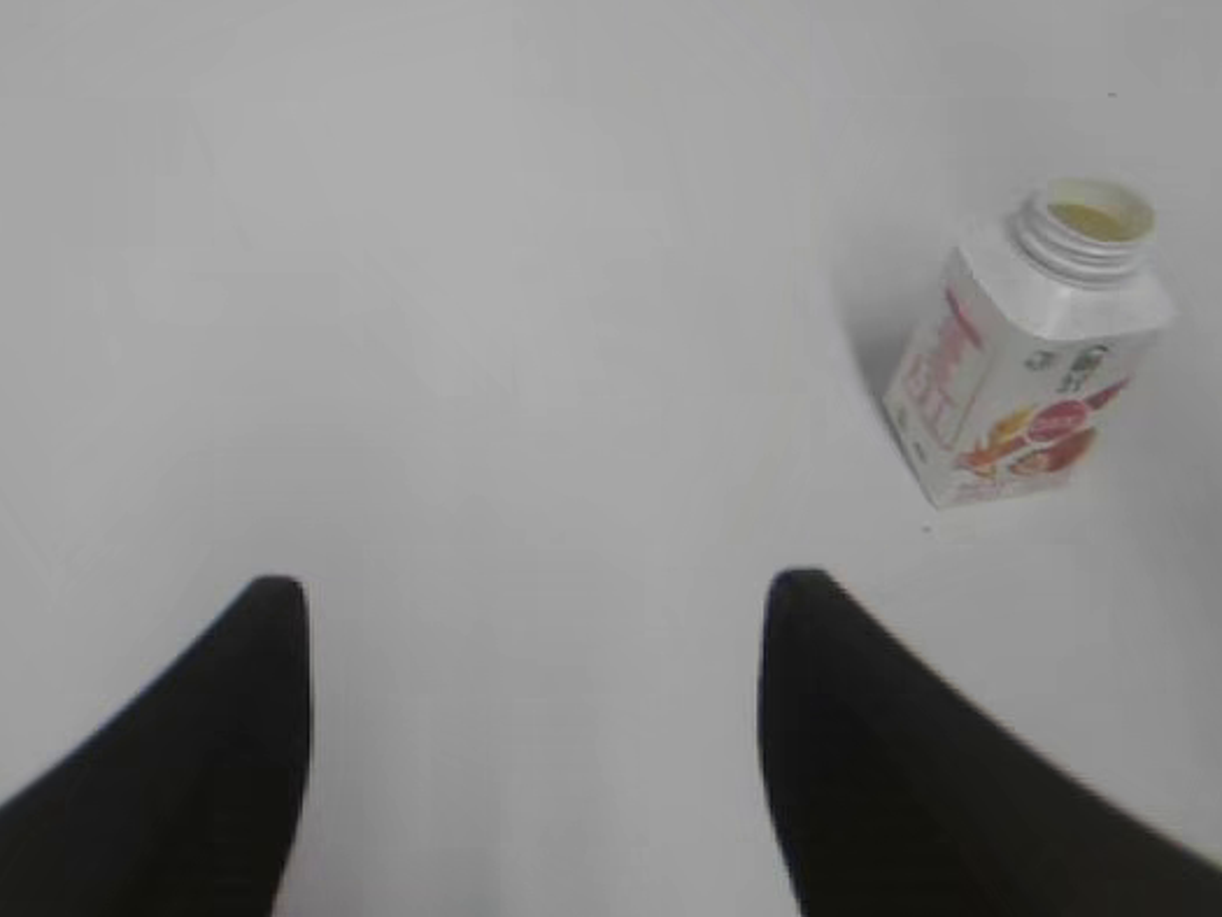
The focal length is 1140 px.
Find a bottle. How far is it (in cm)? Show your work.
Pixel: (1022, 345)
Edge pixels: (927, 494), (1125, 187)
Size in the image = sqrt((1125 - 927)^2 + (494 - 187)^2) = 365 px
True size ≈ 12.2 cm
Depth = focal length * true size / size in the image = 1140 * 12.2 / 365 = 38.1 cm
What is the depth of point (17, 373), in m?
0.447
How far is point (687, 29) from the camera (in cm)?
60.2
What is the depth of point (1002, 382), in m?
0.364
